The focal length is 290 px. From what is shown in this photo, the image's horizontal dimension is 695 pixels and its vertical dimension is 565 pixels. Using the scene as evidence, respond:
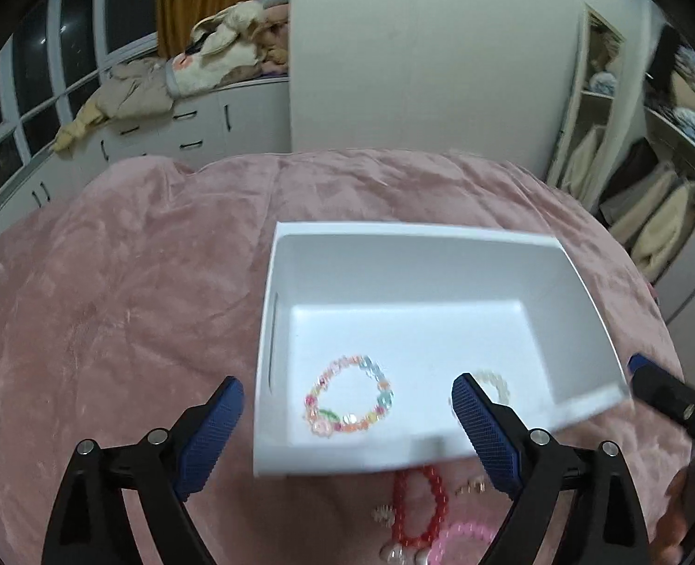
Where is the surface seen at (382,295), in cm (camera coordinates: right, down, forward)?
(3.5, 1.3, 28.6)

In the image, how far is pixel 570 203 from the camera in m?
0.482

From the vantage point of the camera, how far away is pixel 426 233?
23.1cm

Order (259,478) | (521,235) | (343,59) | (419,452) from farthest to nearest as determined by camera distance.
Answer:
(343,59)
(521,235)
(259,478)
(419,452)

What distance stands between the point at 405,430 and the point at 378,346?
85 mm

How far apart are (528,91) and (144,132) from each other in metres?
1.810

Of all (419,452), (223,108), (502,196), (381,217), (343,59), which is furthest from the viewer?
(223,108)

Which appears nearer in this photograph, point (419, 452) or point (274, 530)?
point (419, 452)

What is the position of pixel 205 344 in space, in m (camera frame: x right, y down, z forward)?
(-0.133, 0.056, 0.239)

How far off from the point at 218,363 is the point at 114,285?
19.9 cm

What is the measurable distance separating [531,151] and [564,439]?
1.340 metres

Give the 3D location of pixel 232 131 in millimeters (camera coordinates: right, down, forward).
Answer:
(-551, -738, 1167)

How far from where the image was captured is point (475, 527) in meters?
0.156

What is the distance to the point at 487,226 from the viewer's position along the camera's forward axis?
0.372 m

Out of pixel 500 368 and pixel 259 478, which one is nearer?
pixel 259 478

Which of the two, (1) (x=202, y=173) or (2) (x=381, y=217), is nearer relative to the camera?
(2) (x=381, y=217)

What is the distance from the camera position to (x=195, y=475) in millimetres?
59

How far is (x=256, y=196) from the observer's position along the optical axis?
0.393 meters

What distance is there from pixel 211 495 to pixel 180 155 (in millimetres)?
1541

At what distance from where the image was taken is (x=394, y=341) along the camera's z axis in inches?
10.87

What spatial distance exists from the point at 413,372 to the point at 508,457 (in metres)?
0.200

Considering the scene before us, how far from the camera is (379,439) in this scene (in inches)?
8.44

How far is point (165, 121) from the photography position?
1.036 metres
